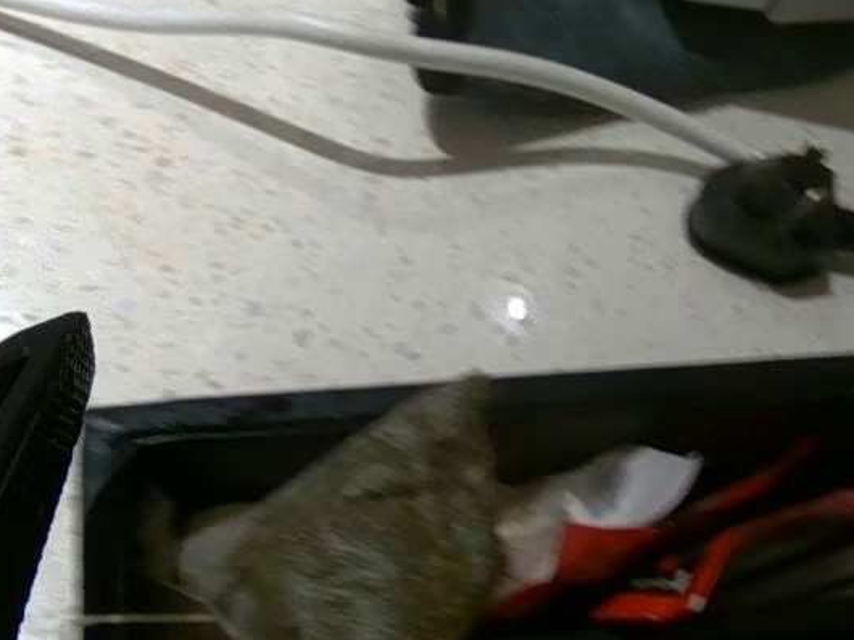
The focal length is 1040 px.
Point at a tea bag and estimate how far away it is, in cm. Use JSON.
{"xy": [348, 592], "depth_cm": 12.9}
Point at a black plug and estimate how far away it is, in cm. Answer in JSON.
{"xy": [762, 213], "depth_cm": 27.8}
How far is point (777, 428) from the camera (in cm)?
16.0
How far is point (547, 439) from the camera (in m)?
0.15
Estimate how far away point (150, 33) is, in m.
0.29
